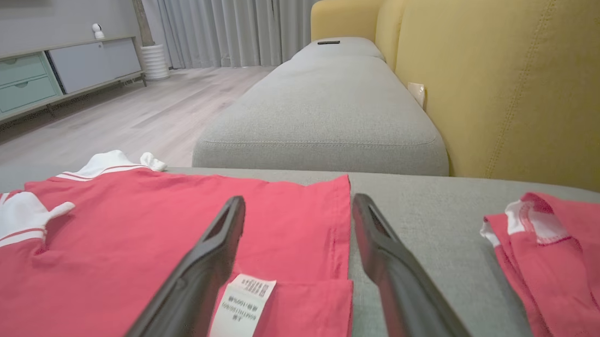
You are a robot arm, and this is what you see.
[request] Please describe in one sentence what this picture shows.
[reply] The picture shows gripper fingers above red garments with white trim lying on a grey and yellow sofa in a room with a cabinet and curtains.
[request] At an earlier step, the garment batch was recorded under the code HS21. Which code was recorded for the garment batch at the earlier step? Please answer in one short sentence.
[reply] The recorded code was HS21.
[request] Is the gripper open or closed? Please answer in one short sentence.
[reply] The gripper is open.
[request] How far is it from the garment at <163, 225> over to the point at <518, 72> in meters?
[reply] approx 0.51 m
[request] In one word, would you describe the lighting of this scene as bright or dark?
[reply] Bright
